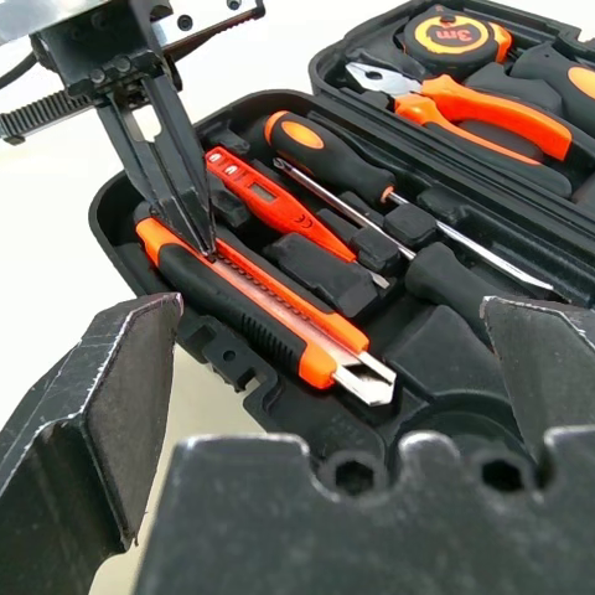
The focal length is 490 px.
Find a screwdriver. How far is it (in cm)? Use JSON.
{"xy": [269, 201], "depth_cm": 23.5}
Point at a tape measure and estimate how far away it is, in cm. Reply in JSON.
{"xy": [450, 42], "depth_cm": 29.5}
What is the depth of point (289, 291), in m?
0.199
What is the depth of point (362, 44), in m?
0.305
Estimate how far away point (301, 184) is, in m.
0.251
